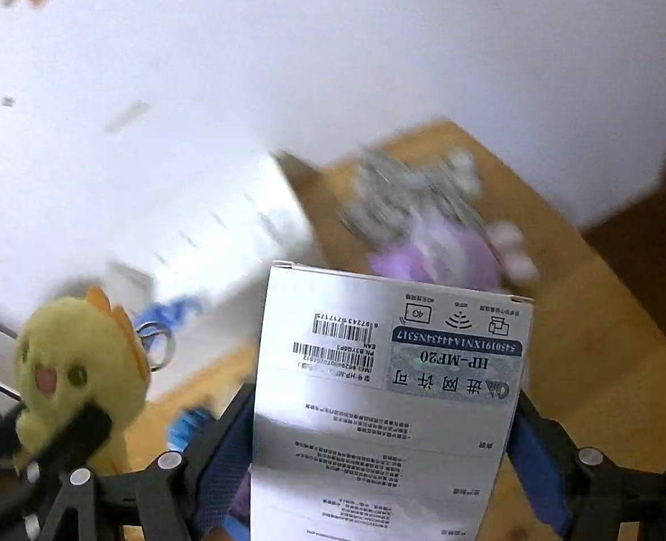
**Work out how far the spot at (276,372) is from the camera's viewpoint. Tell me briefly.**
The spot at (276,372) has a depth from the camera of 9.8 cm.

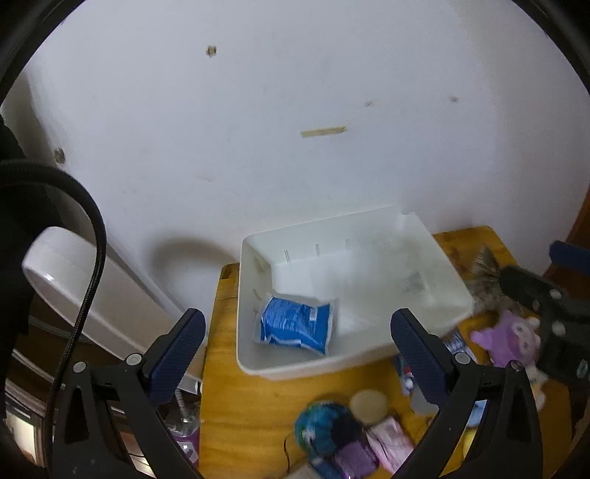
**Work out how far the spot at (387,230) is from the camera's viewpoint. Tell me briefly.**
The spot at (387,230) has a depth from the camera of 41.5 cm.

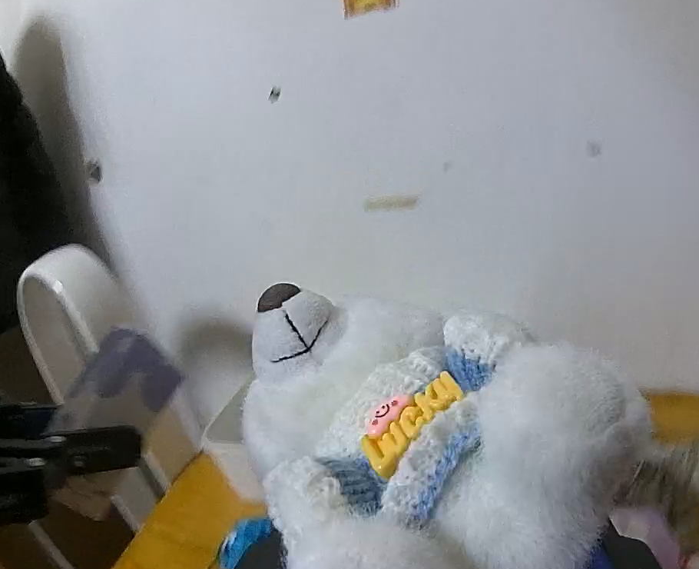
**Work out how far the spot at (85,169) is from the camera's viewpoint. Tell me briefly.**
The spot at (85,169) has a depth from the camera of 72.0 cm.

